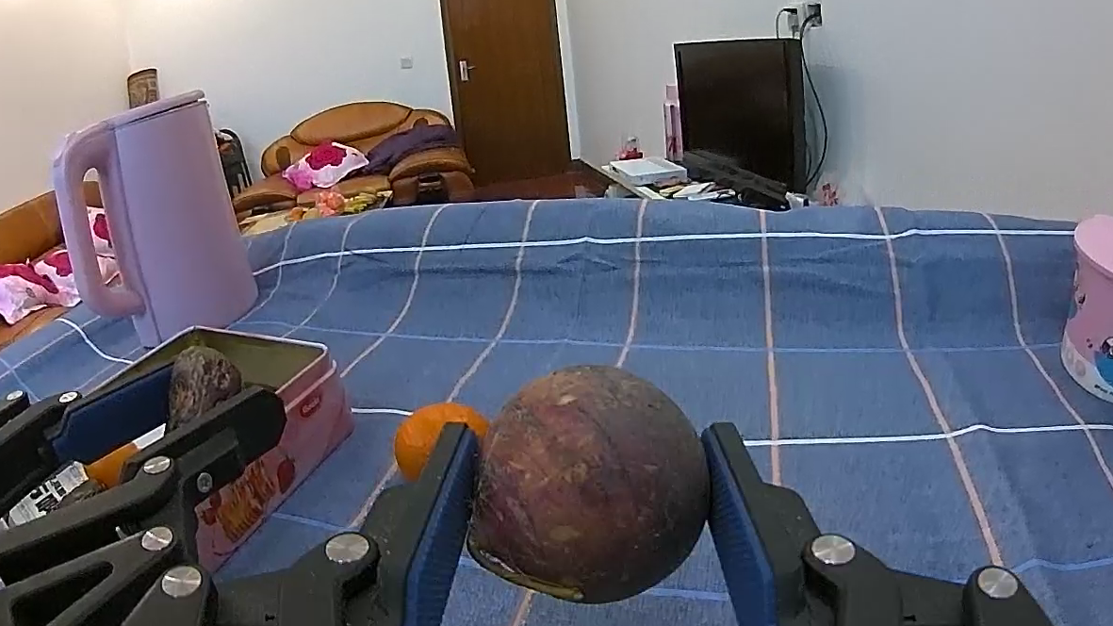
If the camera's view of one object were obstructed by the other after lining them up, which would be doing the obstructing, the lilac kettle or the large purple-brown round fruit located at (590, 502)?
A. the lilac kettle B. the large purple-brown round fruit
B

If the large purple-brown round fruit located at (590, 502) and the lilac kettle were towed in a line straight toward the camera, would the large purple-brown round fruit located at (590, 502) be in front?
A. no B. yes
B

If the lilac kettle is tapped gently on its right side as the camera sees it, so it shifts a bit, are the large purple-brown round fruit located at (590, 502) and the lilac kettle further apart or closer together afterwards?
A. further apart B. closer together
A

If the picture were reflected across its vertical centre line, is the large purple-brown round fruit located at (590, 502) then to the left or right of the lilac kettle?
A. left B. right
A

